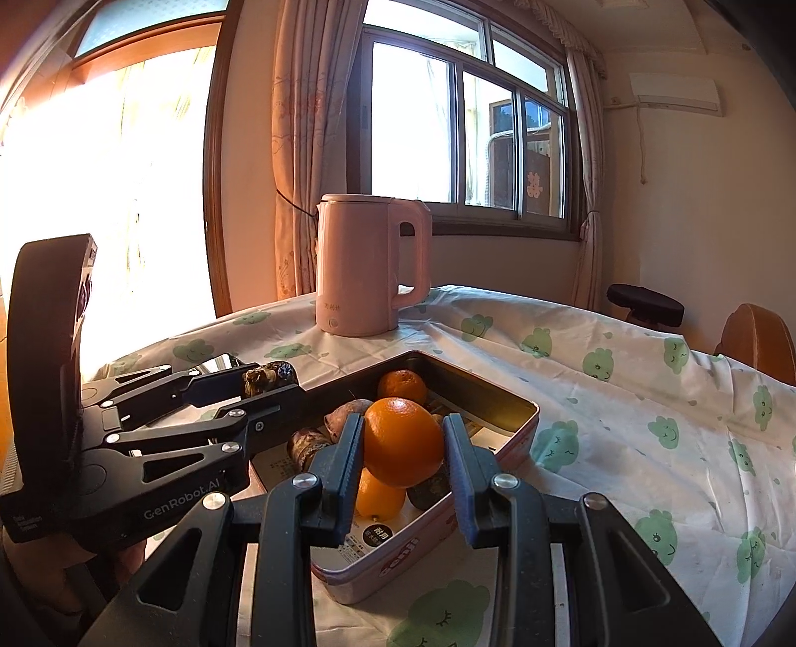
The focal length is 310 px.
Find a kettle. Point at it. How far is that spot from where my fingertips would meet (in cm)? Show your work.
Where the fingertips would meet: at (403, 427), depth ≈ 12.9 cm
Kettle: at (357, 302), depth ≈ 45.3 cm
Ahead = object depth − fingertip depth = 45.3 − 12.9 = 32.4 cm
Right of the fingertips ≈ -6.6 cm
Down from the fingertips ≈ -9.8 cm
Straight-line distance = √(ahead² + right² + down²) = √(32.4² + (-6.6)² + (-9.8)²) = 34.5 cm
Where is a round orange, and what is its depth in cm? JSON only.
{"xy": [379, 501], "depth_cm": 16.9}
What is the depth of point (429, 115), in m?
1.21
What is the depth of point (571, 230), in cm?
194.1
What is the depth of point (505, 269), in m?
1.66
